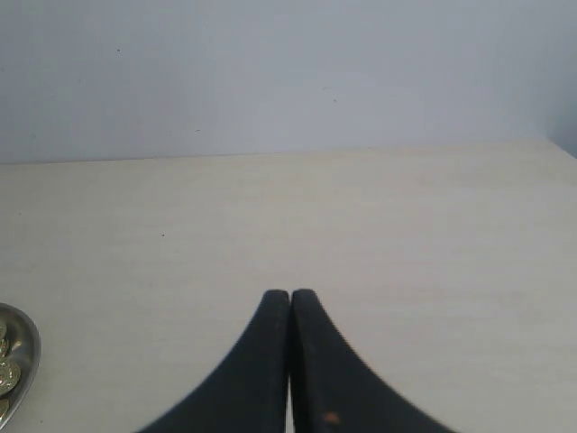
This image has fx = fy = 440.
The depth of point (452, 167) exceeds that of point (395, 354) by 27 cm.
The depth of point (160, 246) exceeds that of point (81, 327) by 10 cm.
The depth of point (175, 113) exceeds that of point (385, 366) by 31 cm.
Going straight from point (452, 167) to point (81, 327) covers 48 cm.
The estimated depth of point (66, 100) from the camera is 62 cm.
